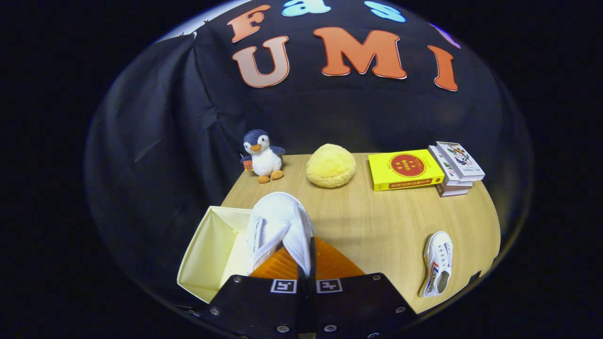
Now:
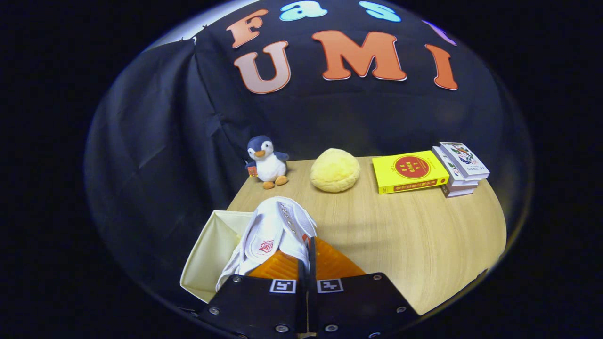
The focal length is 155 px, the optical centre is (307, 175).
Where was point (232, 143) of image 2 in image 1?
[228, 136]
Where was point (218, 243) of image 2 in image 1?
[214, 239]
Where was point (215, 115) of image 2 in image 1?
[212, 108]
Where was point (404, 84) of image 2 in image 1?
[404, 83]
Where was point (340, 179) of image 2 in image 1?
[336, 175]
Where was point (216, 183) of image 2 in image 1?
[211, 177]
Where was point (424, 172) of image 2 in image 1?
[420, 171]
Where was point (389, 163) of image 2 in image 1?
[385, 160]
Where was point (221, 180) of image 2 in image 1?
[216, 173]
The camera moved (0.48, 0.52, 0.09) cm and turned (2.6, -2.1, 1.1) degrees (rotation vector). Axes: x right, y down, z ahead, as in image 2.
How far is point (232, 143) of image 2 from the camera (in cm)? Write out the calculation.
In image 1: (228, 136)
Lens distortion: too large to triangulate
Depth by eye ~ 85.6 cm
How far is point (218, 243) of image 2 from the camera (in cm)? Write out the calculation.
In image 1: (214, 239)
Lens distortion: too large to triangulate
Depth by eye ~ 32.8 cm
